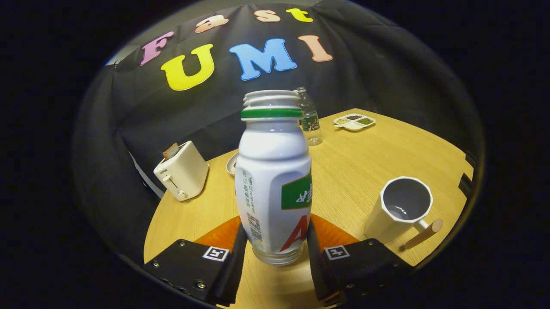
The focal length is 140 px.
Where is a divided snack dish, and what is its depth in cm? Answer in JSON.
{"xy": [354, 122], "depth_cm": 52.1}
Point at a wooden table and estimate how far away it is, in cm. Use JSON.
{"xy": [369, 154], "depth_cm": 32.5}
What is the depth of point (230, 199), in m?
0.353
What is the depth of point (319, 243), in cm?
7.7
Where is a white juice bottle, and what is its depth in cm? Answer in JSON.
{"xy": [274, 180], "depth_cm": 7.4}
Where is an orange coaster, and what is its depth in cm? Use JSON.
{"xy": [333, 234], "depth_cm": 8.9}
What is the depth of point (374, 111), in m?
0.864
